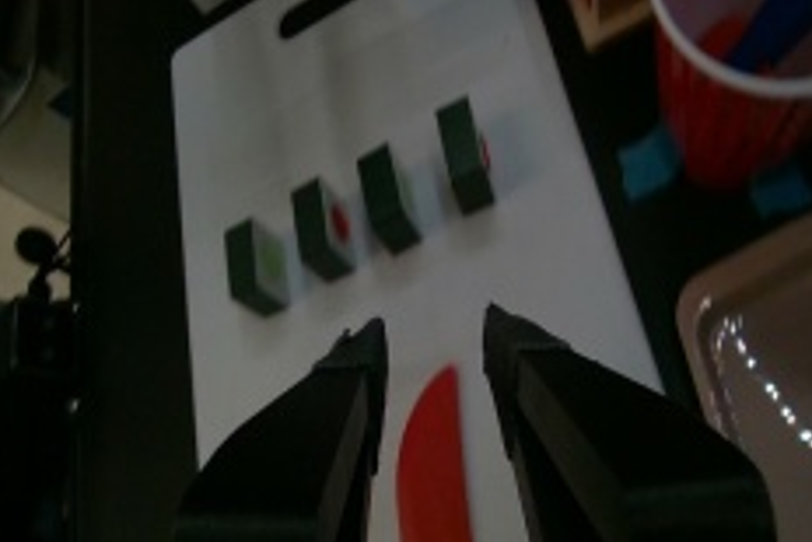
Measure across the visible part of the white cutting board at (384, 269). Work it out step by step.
Physical span ≈ 27.4 cm
Edges: (189, 334), (595, 201)
Span in the image = √((595 - 189)² + (334 - 201)²) = 427 px
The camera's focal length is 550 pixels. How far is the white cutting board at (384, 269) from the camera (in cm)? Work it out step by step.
Depth = focal length × physical span / span in the image = 550 × 27.4 / 427 = 35.3 cm
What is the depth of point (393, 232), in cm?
32.5
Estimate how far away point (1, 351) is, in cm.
37.6
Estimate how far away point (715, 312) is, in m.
0.272
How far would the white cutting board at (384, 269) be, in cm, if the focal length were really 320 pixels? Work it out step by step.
Depth = focal length × physical span / span in the image = 320 × 27.4 / 427 = 20.5 cm
